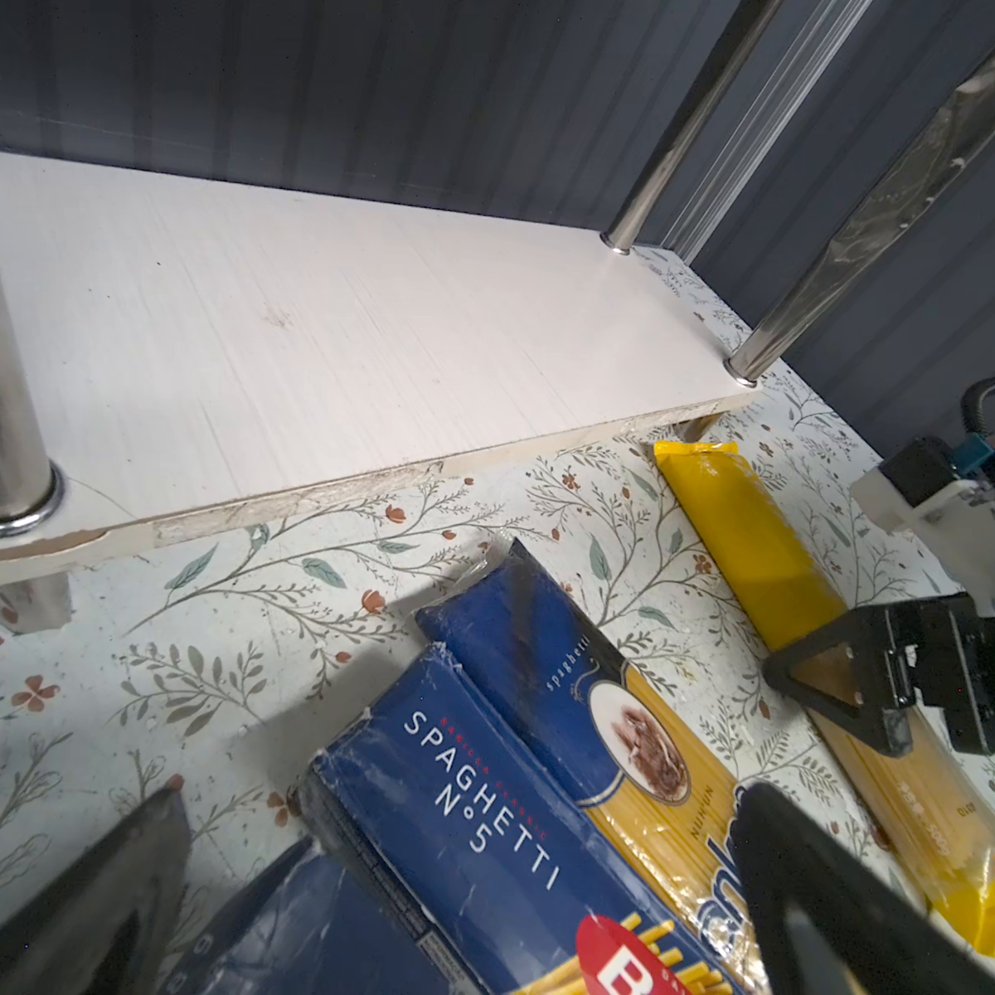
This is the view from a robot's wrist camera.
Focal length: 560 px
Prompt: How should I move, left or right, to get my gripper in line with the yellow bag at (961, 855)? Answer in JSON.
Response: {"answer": "right"}

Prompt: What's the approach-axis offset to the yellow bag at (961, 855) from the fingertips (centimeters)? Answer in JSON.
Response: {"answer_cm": 11.1}

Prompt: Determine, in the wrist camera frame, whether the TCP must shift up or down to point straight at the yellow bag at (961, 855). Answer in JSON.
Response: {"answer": "down"}

